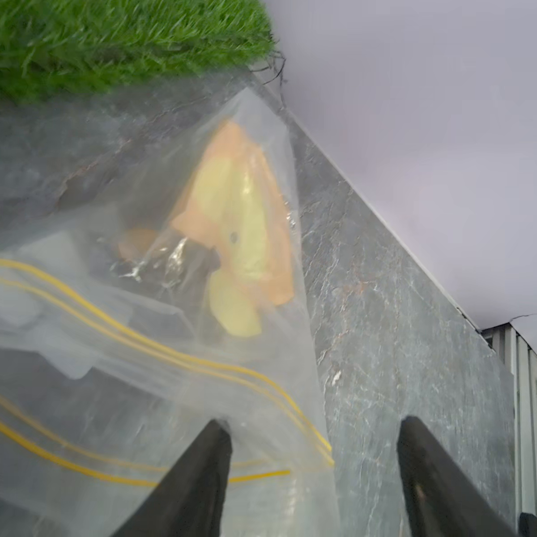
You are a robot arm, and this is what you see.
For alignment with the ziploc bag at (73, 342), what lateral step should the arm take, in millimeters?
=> 113 millimeters left
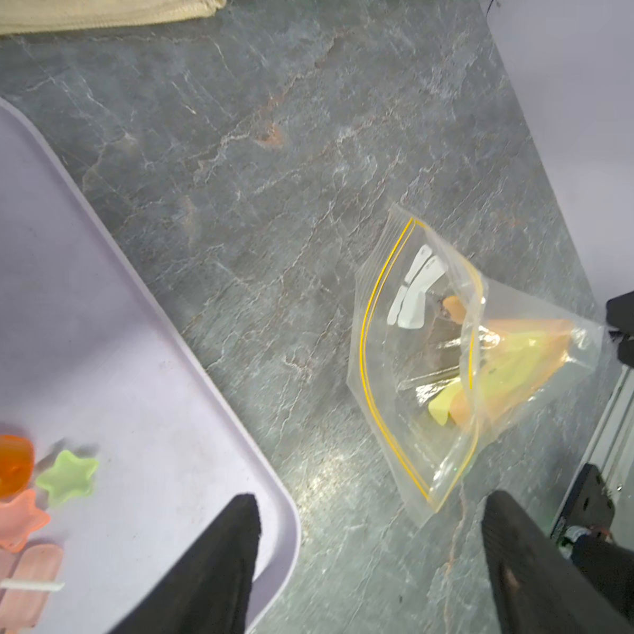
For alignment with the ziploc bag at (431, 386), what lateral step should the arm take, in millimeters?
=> 53 millimeters right
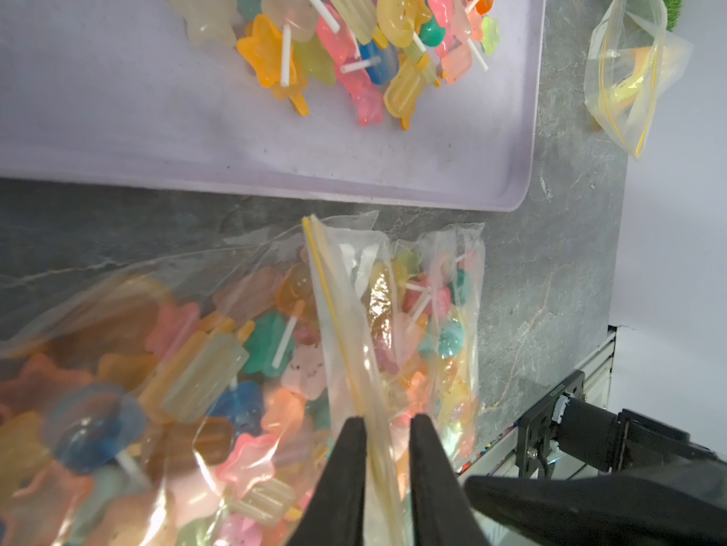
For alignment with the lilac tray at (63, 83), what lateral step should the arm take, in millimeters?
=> 87 millimeters left
